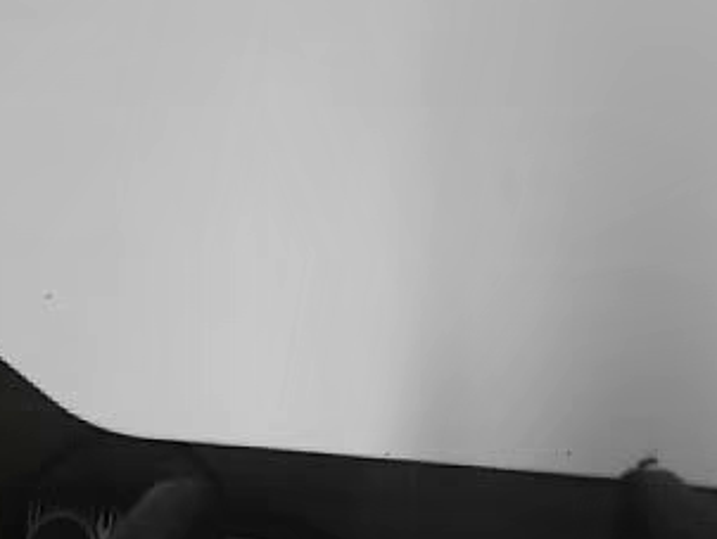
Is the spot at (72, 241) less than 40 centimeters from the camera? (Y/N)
Y

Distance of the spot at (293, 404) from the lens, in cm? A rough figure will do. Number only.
31

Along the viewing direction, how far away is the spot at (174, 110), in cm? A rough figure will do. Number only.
32

